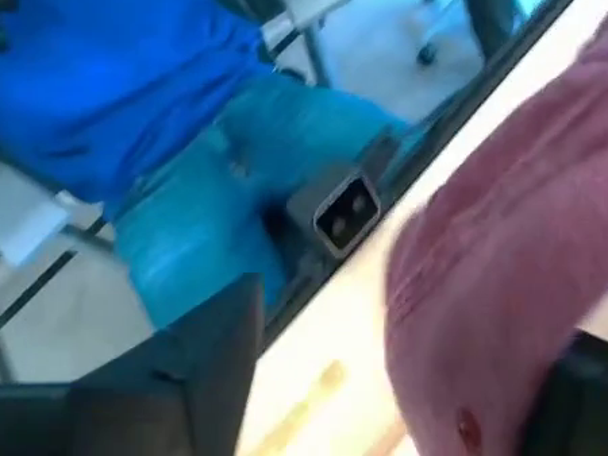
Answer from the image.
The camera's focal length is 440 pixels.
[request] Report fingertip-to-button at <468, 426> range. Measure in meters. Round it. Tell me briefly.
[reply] Around 0.04 m, I'd say.
